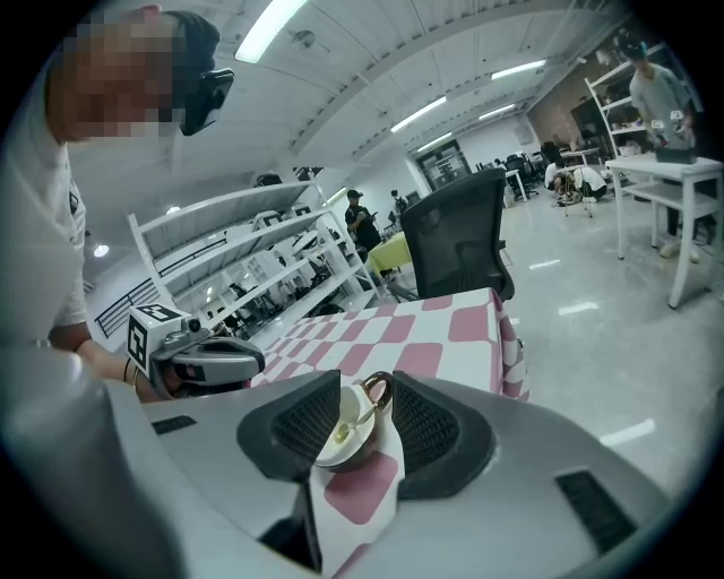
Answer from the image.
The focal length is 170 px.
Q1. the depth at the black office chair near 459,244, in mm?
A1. 573 mm.

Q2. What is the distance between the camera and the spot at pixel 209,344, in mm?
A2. 174 mm.

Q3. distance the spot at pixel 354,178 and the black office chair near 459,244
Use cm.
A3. 525.3 cm.

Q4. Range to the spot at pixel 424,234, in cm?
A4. 48.4 cm.

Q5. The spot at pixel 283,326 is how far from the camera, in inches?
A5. 58.4 in.

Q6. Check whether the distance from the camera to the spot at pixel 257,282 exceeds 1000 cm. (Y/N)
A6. N.

